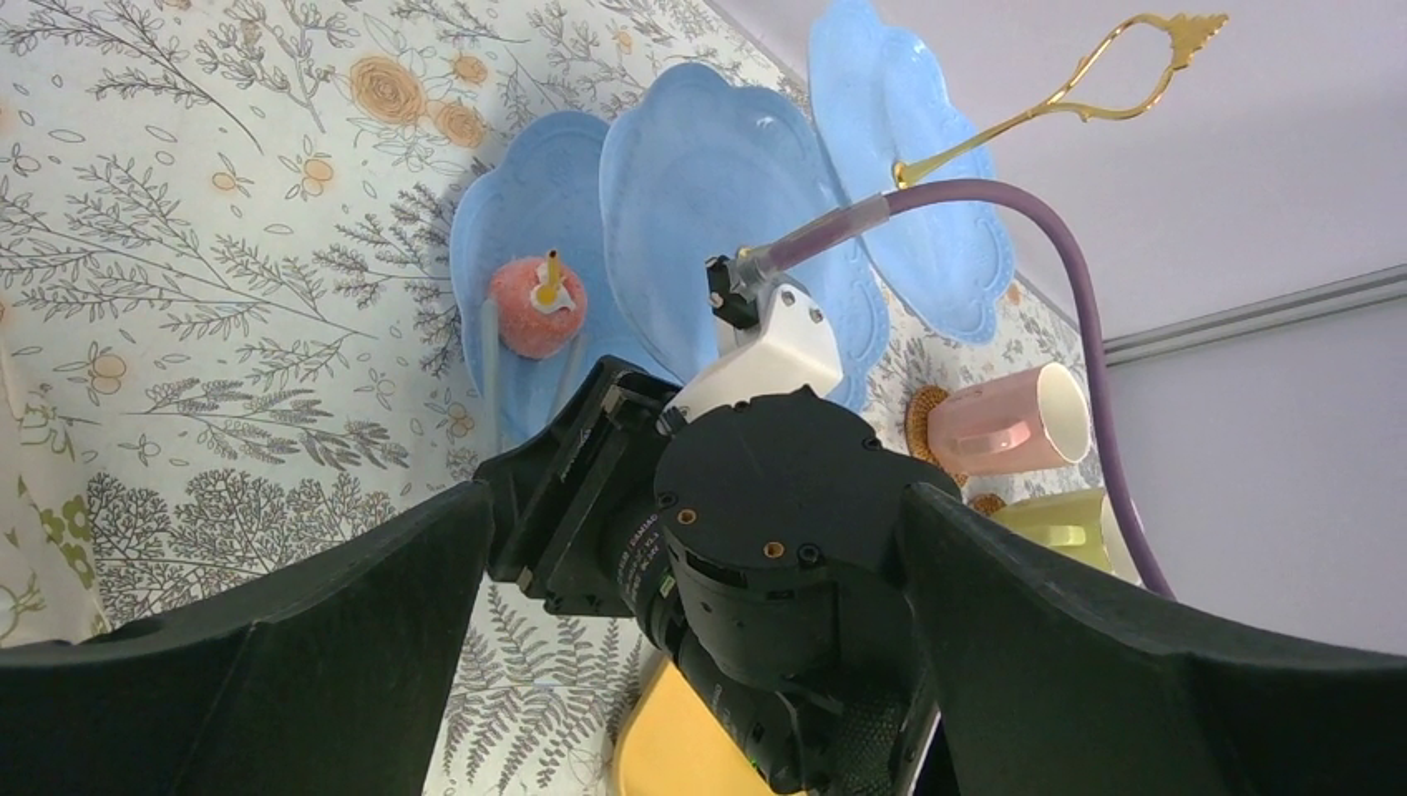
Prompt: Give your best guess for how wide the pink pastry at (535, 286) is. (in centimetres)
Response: 4.6 centimetres

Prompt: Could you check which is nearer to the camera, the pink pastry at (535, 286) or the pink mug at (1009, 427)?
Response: The pink pastry

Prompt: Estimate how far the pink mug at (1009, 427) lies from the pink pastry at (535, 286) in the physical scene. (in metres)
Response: 0.367 metres

